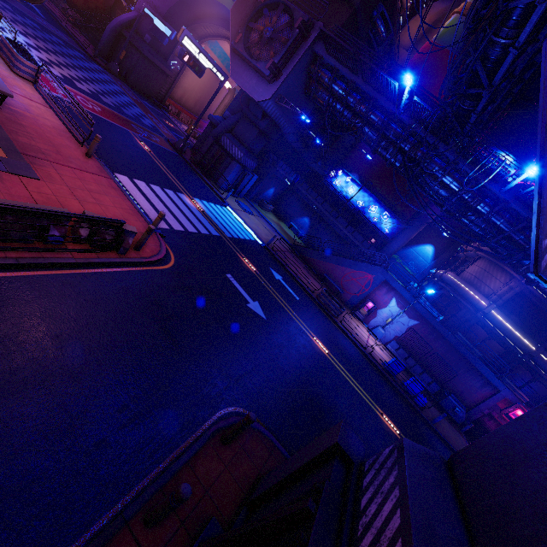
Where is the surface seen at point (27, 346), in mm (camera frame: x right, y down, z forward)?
(-4734, 1408, 5270)

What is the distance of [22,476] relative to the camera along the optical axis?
4.01 m

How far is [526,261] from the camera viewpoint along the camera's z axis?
16.7 metres

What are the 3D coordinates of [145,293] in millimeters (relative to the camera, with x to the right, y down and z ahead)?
(-3993, 628, 8547)

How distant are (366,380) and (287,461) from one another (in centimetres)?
1139

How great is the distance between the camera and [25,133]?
9.97m

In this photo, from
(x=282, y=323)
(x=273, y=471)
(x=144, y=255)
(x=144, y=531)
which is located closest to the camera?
(x=144, y=531)

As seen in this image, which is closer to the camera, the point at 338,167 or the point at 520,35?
the point at 520,35

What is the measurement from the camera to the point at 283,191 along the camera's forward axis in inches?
1315

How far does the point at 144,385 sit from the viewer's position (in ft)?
20.7

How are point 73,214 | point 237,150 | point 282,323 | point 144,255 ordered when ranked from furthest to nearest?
point 237,150 > point 282,323 > point 144,255 > point 73,214

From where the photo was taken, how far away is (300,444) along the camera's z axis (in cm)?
841

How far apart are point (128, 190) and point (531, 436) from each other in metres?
14.9

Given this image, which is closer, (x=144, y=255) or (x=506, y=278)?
(x=144, y=255)

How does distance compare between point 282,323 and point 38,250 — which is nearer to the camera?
point 38,250

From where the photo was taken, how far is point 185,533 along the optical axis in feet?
15.4

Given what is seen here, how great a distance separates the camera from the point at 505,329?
989 inches

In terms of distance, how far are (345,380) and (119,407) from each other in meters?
11.1

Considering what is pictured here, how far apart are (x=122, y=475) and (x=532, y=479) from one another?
591cm

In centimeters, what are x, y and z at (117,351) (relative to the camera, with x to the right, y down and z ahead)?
(-369, 185, 648)

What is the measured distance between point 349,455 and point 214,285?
27.8 ft

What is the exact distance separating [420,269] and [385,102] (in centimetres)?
2898

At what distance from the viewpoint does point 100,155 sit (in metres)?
13.3
